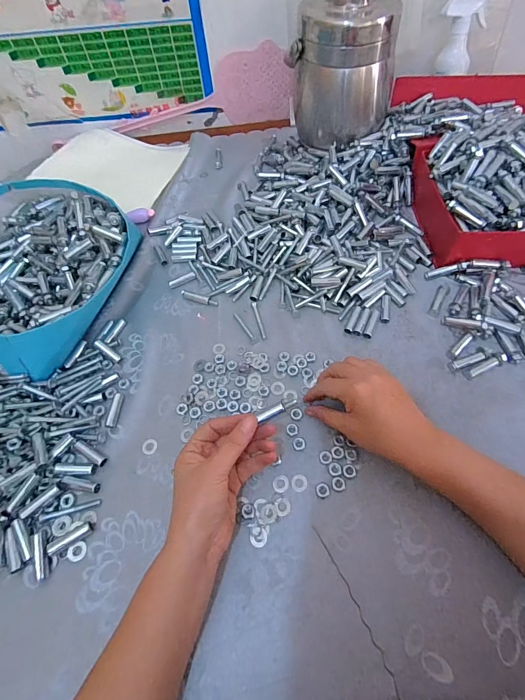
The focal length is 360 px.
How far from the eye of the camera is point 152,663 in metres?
0.277

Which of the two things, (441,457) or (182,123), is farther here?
(182,123)

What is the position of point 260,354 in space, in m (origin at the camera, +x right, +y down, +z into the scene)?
(-0.002, 0.002, 0.450)

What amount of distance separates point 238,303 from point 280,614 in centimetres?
33.7

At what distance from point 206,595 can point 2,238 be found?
543mm

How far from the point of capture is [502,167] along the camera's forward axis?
432 mm

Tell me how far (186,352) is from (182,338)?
22 millimetres

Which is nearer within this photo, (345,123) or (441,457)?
(441,457)

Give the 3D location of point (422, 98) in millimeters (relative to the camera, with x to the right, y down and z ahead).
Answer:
(285, -450, 590)

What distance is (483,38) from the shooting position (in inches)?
22.57

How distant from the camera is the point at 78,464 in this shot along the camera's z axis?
16.19 inches

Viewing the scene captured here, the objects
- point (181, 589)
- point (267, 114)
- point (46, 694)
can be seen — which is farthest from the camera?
point (267, 114)

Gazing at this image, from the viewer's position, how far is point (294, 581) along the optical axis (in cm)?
34.3

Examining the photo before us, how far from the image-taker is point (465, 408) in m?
0.404

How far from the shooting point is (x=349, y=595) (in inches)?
13.12

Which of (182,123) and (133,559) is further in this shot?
(182,123)

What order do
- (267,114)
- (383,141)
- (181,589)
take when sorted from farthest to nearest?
1. (267,114)
2. (383,141)
3. (181,589)

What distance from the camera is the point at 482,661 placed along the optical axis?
308 mm

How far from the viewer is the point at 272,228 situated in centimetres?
52.3

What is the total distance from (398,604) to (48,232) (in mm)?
586

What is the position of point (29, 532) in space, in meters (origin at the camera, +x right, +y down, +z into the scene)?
(-0.226, 0.174, 0.372)

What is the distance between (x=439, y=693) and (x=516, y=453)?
0.214 meters

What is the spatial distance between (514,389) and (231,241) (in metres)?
0.414
